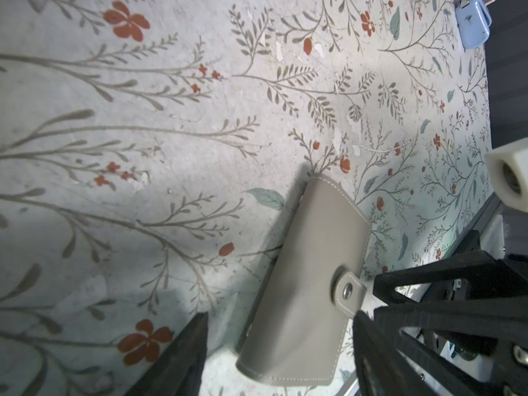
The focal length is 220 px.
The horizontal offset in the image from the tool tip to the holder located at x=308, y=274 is 0.7 inches to the right.
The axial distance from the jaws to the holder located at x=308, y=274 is 1.1 inches.
